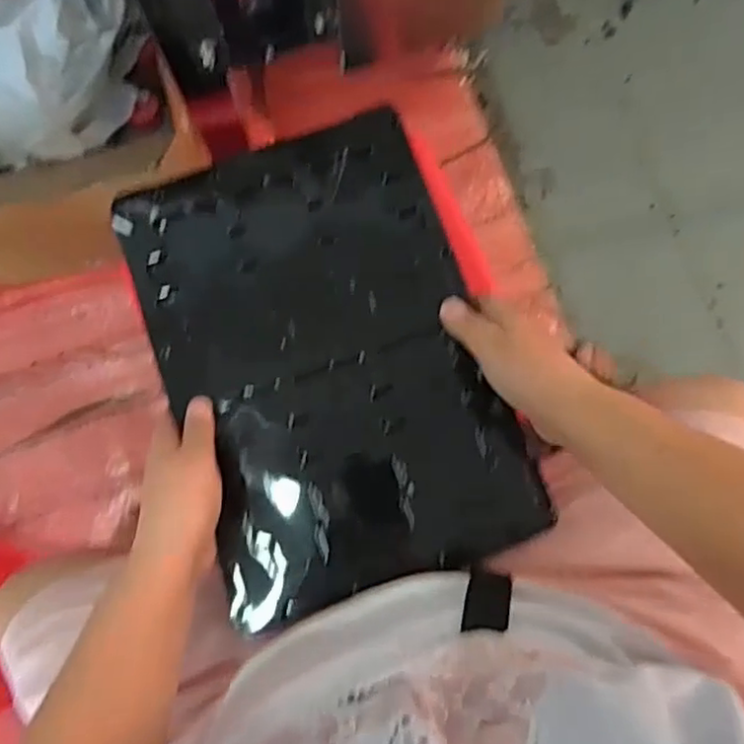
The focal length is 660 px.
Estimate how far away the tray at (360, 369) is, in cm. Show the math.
Endpoints: (274, 144), (403, 578)
Physical size ~ 32.6 cm
Size in pixels = sqrt((403 - 274)**2 + (578 - 144)**2) = 453 px
Distance from the camera = focal length * physical size / size in pixels = 660 * 32.6 / 453 = 47.5 cm
